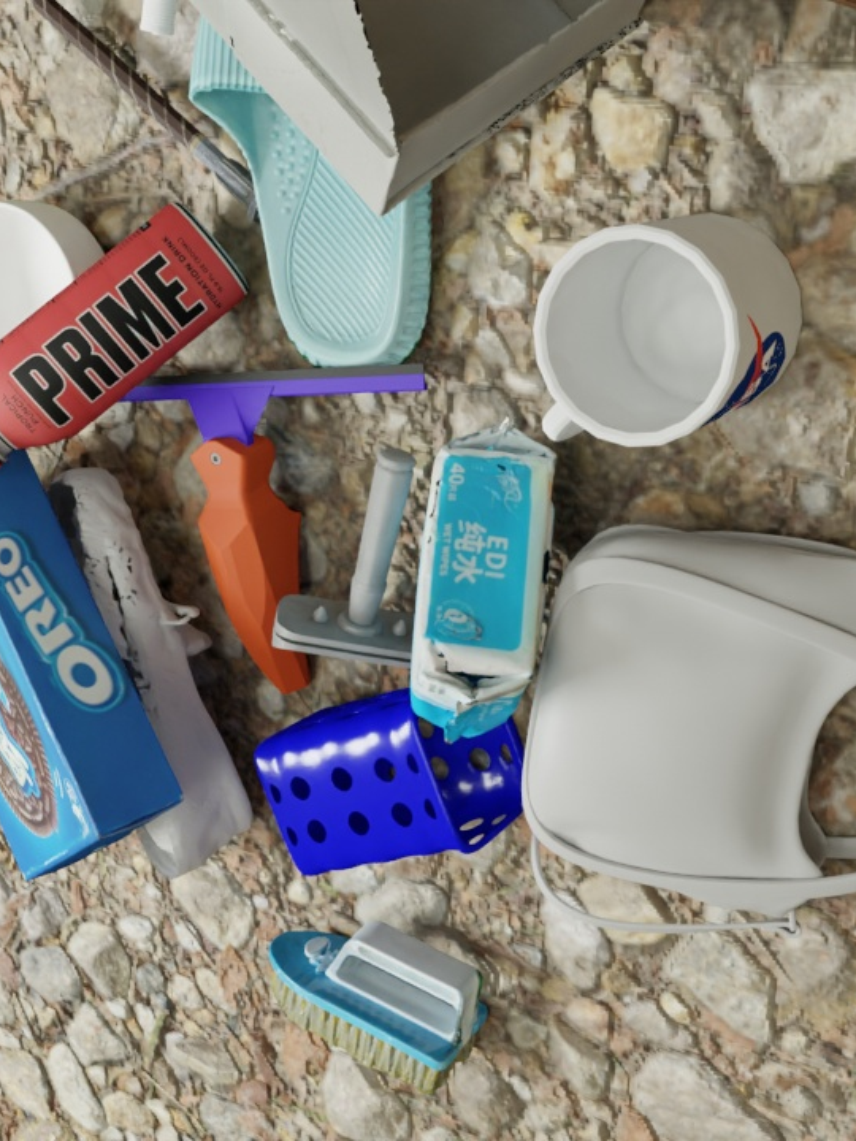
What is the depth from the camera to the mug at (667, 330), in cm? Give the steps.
Edges: (533, 328), (801, 328)
True span across the view ≈ 11.9 cm
Span in pixels = 801 − 533 = 268 px
Focal length ≈ 1450 px
Distance from the camera = focal length × true span ÷ span in pixels = 1450 × 11.9 ÷ 268 = 64.4 cm
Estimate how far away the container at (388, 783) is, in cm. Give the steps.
Edges: (263, 793), (522, 757)
True span across the view ≈ 14.1 cm
Span in pixels = √((522 − 263)² + (793 − 757)²) = 261 px
Distance from the camera = focal length × true span ÷ span in pixels = 1450 × 14.1 ÷ 261 = 78.3 cm
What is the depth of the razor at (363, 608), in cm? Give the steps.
Edges: (382, 446), (378, 664)
True span across the view ≈ 11.2 cm
Span in pixels = √((382 − 378)² + (664 − 446)²) = 218 px
Distance from the camera = focal length × true span ÷ span in pixels = 1450 × 11.2 ÷ 218 = 74.5 cm
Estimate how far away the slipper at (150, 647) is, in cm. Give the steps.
Edges: (96, 467), (199, 867)
True span across the view ≈ 24.3 cm
Span in pixels = √((199 − 96)² + (867 − 467)²) = 413 px
Distance from the camera = focal length × true span ÷ span in pixels = 1450 × 24.3 ÷ 413 = 85.3 cm
